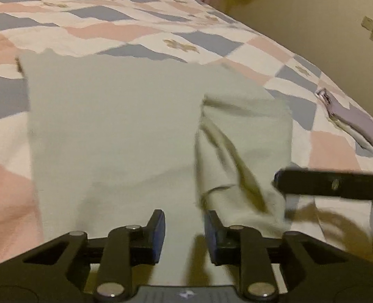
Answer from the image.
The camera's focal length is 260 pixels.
What is the distance between the camera and point [331, 124]? (Unit: m) Tell me briefly.
0.446 meters.

Looking at this photo, what's the depth of the pale green garment at [122, 126]? (Unit: m) Tell me briefly.
0.220 meters from the camera.

Looking at this photo, is point [327, 194] farther from the camera than point [95, 254]? Reply YES or NO.
YES.

Which is at less depth: point [150, 190] or point [134, 32]? Tell me briefly.
Pretty sure it's point [150, 190].

Estimate depth: point [21, 54]. (Unit: m) Tell me briefly.
Looks like 0.271 meters.

I'm checking: point [353, 88] further than 3 meters from the camera? Reply YES or NO.
NO.

Now find how far the pale green garment at [122, 126] is from point [150, 190]. (Unit: m) Tell me briefly.
They're about 0.069 meters apart.

